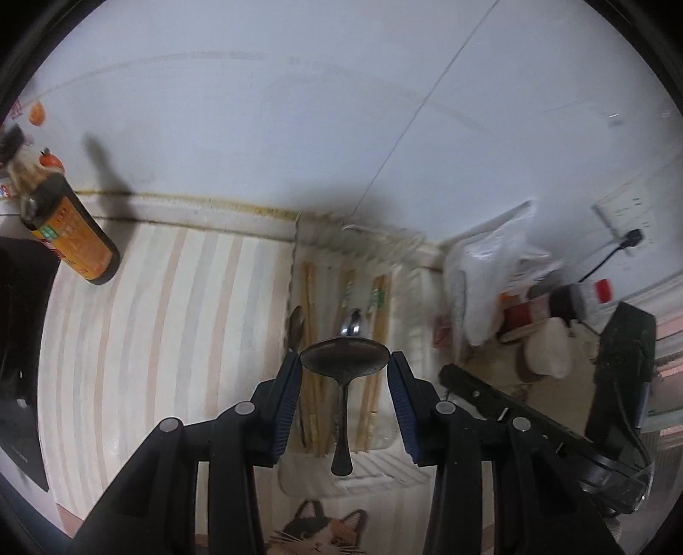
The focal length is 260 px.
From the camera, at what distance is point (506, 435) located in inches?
2.42

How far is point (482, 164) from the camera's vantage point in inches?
7.53

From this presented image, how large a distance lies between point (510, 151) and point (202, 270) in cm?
35.3

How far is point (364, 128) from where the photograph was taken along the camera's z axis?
0.176 metres

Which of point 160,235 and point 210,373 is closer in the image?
point 210,373

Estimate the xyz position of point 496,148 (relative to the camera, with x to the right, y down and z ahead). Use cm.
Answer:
(13.0, -12.0, 17.1)

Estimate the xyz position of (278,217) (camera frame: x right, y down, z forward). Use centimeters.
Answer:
(-7.8, -8.6, 29.7)

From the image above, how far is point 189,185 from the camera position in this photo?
0.785ft

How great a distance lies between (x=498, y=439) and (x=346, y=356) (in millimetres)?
77

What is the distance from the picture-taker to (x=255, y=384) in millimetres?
269

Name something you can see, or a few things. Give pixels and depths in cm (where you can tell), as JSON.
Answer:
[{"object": "plastic bag", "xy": [491, 273], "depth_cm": 26.1}, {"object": "dark metal spoon", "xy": [344, 363], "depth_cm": 12.2}, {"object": "soy sauce bottle", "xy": [68, 231]}, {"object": "black stove", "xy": [21, 342]}, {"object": "clear utensil tray", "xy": [410, 299]}]

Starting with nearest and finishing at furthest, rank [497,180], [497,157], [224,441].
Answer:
[224,441]
[497,157]
[497,180]

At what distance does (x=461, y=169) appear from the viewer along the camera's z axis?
20.3 centimetres

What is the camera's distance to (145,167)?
0.200m

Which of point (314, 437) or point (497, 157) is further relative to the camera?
point (314, 437)

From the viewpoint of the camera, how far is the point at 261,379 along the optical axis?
273 millimetres

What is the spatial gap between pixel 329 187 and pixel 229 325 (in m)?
0.189

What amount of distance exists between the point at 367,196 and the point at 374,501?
37.2 centimetres
